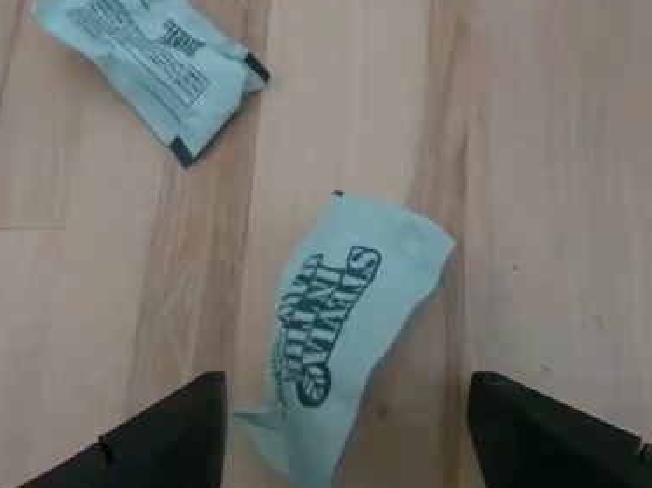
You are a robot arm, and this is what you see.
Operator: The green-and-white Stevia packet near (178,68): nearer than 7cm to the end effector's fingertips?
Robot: nope
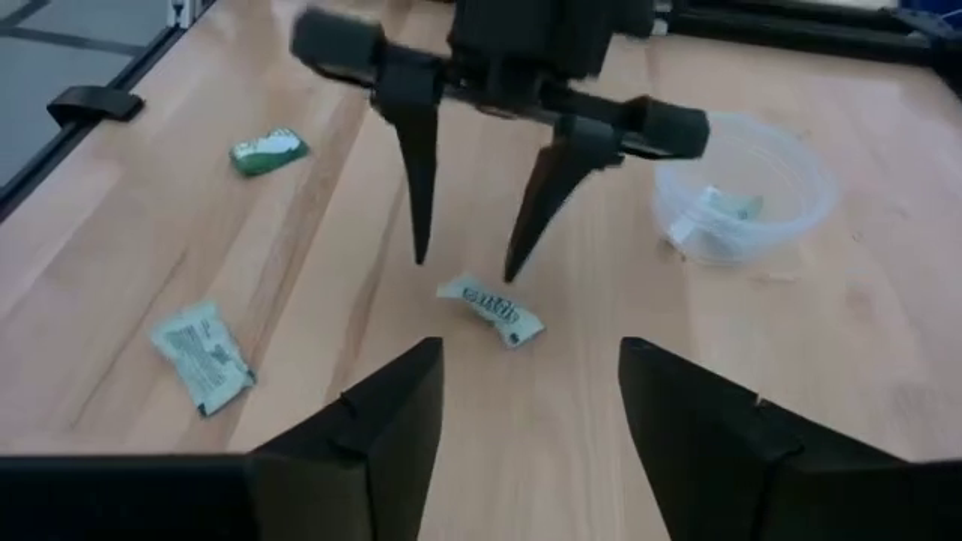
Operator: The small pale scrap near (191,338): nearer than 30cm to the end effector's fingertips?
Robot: yep
